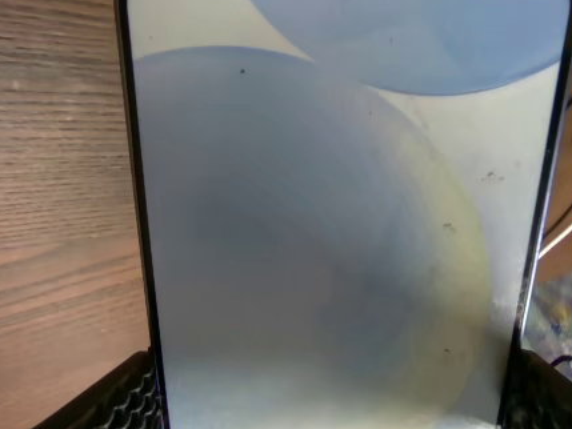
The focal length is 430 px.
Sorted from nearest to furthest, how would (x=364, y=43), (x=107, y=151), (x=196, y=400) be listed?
(x=364, y=43), (x=196, y=400), (x=107, y=151)

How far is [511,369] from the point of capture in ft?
0.275

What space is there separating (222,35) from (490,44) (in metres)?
0.045

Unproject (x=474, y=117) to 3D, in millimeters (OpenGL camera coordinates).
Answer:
(33, 17, -74)

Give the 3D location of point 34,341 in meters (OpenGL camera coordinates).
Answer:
(-0.138, -0.070, -0.245)

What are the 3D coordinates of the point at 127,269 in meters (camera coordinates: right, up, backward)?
(-0.084, -0.030, -0.237)

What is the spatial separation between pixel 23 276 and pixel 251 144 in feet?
0.590

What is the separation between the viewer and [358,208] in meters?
0.080

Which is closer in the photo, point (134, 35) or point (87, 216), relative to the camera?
point (134, 35)

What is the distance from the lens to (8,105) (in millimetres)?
153

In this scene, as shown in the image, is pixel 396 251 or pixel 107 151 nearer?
pixel 396 251

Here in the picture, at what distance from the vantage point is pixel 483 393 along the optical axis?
0.089 metres

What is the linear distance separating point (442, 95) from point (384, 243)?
0.028m

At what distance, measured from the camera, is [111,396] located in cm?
7.5

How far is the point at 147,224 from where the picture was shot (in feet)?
0.272

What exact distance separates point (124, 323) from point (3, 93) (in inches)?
6.28

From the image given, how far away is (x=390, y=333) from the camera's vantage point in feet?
0.284

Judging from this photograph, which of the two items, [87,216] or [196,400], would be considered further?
[87,216]

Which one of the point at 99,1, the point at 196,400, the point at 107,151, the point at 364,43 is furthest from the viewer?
the point at 107,151

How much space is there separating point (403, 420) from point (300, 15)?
0.084 metres

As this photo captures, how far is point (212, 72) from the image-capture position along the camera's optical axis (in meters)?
0.075

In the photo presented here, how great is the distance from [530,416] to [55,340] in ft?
0.826

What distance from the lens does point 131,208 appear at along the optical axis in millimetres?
208
